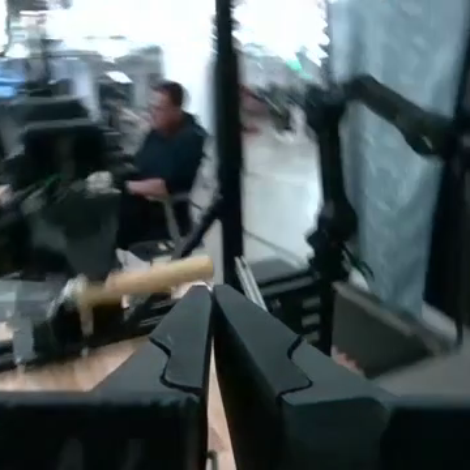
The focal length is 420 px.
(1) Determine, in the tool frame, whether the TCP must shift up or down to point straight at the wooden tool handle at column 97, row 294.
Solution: down
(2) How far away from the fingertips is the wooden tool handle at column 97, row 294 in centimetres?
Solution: 20.6 cm
